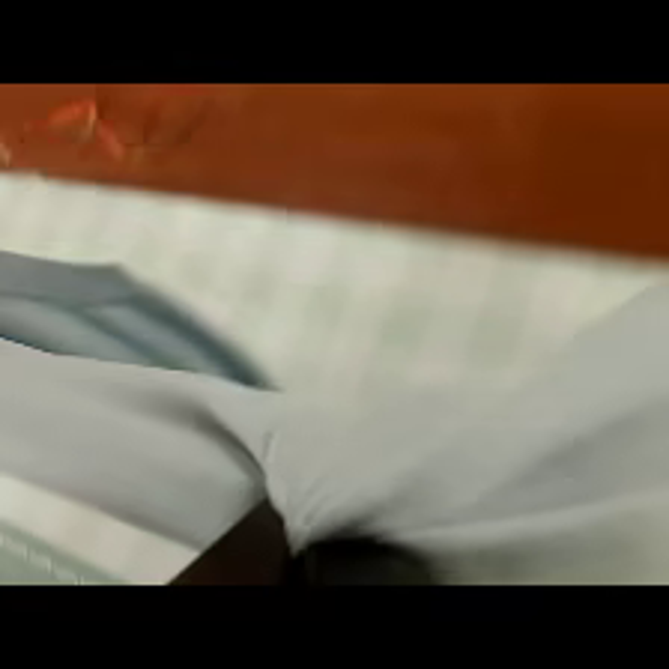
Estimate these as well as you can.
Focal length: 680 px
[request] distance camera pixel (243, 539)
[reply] Approximately 15.1 cm.
